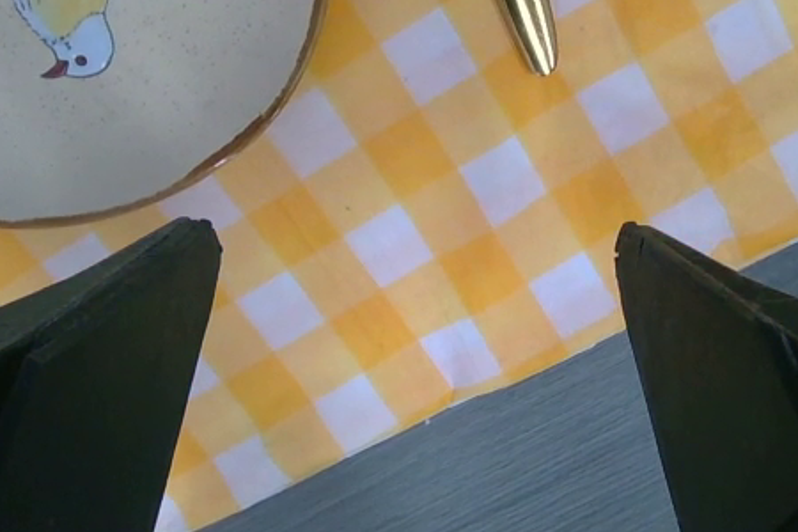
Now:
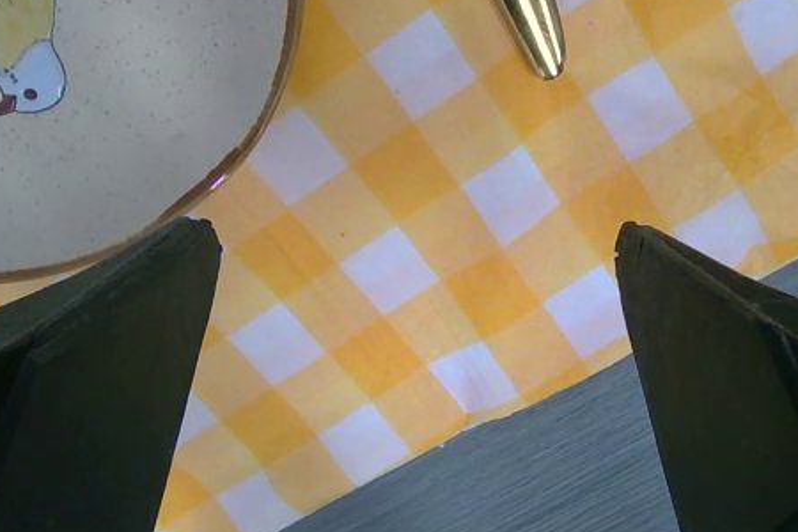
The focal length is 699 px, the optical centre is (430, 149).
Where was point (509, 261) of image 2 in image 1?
[499, 242]
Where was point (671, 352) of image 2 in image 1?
on the gripper
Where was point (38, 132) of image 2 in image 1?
[84, 94]
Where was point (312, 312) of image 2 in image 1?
[316, 281]
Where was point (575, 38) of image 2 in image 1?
[566, 40]
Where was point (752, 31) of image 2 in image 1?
[725, 43]
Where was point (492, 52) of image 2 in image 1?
[492, 48]
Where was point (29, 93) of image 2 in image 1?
[80, 59]
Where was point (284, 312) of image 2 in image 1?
[290, 280]
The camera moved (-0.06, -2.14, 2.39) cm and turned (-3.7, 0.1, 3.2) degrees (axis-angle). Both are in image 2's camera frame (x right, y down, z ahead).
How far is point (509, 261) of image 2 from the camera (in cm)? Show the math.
Same point in image 1: (499, 242)
Lens distortion: small
With the camera's turn undone = (499, 242) rotated by (3.7, -0.1, -3.2) degrees = (501, 192)
Disparity in y = 192 - 261 = -69 px
Pixels from centre = 192 - 149 = 43 px
Depth = (focal length × move down - pixels from centre × move ahead) / disparity = (699 × (-2.14) - 43 × 2.39) / (-69) = (-1495.86 - 102.77) / (-69) = -1598.63 / (-69) = 23.2 cm
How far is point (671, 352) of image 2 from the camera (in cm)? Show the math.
Same point in image 1: it moves with the camera, so can't triangulate
Estimated depth ≈ 11.7 cm
